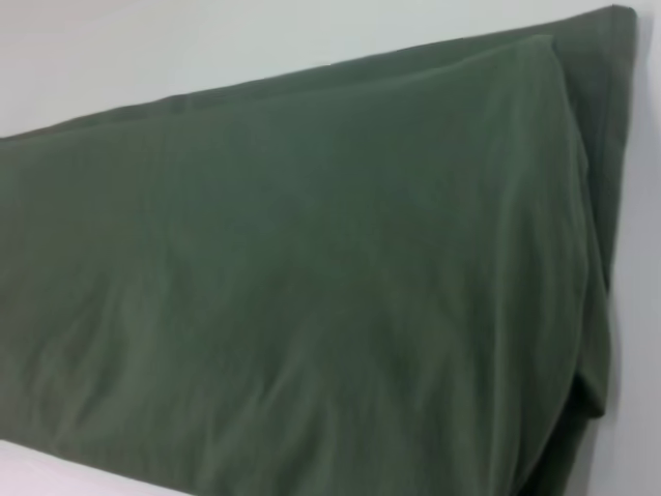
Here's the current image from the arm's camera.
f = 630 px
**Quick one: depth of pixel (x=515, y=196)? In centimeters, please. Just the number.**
26.7

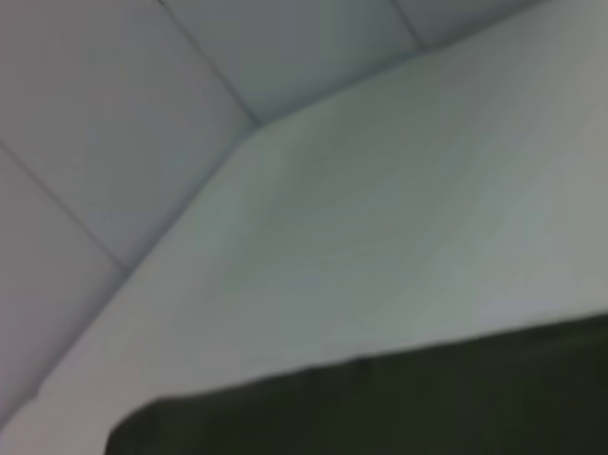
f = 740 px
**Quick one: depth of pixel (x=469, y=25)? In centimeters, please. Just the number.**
102.6

